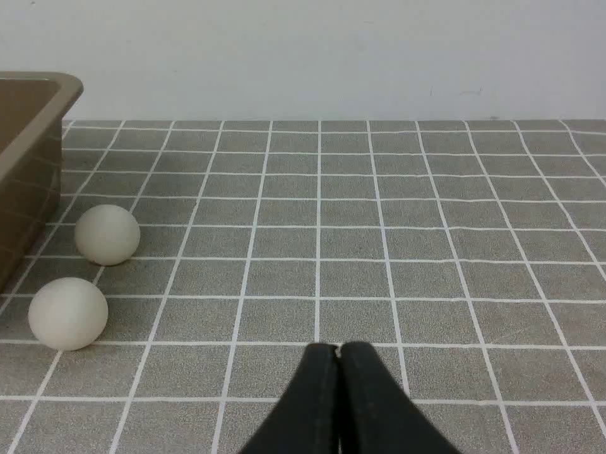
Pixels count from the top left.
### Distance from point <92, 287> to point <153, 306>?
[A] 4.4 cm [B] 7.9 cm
[A] 4.4 cm

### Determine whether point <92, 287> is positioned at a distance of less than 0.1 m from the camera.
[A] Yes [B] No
[B] No

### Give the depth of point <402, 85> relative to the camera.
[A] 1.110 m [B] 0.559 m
[B] 0.559 m

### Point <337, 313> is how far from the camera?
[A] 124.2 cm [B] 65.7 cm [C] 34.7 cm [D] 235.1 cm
[C] 34.7 cm

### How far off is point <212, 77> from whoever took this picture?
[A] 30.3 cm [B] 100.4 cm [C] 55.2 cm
[C] 55.2 cm

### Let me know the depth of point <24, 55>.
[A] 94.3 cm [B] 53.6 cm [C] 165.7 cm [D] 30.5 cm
[B] 53.6 cm

